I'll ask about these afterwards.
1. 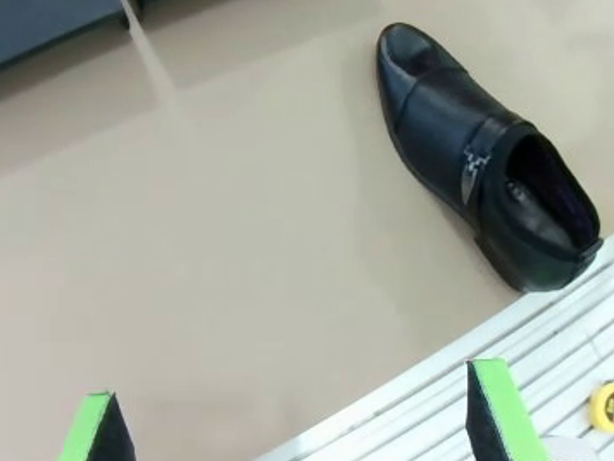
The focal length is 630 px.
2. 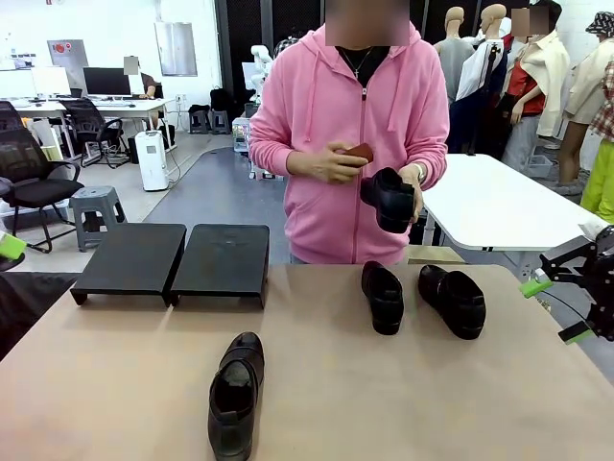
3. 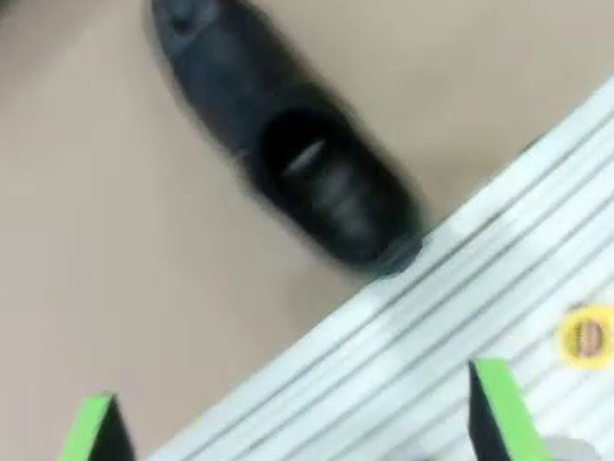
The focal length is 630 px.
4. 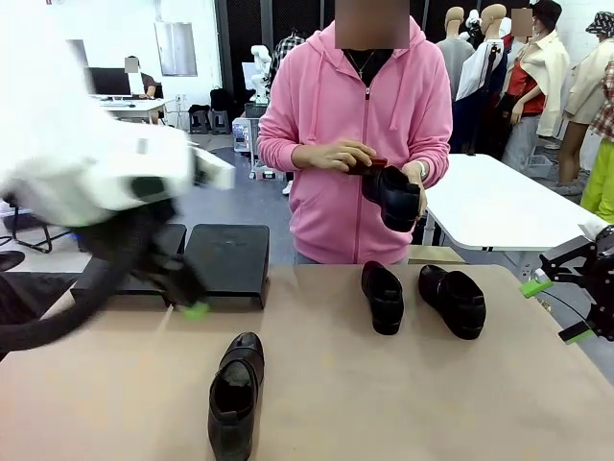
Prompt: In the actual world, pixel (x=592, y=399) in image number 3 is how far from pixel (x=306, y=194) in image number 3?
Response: Looks like 391 mm.

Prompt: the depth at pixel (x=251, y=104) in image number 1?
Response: That's 546 mm.

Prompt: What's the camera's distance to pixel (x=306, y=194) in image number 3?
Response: I'd say 390 mm.

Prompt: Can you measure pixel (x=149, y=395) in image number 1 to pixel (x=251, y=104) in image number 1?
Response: 264 mm or so.

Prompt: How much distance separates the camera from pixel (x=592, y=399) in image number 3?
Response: Its depth is about 573 mm.

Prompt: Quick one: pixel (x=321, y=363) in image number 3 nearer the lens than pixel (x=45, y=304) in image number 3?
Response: No.

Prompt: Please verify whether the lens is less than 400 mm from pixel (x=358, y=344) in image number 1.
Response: No.

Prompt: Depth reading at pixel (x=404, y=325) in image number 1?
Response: Looks like 517 mm.

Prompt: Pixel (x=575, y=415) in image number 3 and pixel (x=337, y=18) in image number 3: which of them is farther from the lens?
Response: Looks like pixel (x=575, y=415) in image number 3.

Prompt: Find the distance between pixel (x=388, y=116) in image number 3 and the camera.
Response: It's roughly 447 mm from the lens.

